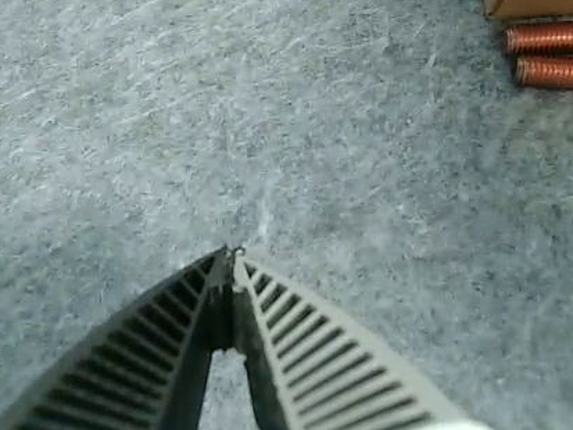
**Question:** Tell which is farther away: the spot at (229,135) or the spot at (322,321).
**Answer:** The spot at (229,135).

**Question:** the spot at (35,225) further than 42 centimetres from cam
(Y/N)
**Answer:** N.

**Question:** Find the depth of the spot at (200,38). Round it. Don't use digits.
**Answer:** Twenty centimetres.

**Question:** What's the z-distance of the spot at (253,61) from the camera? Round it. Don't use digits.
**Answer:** Twenty centimetres.

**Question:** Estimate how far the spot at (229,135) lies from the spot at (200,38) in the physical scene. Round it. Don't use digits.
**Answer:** Four centimetres.

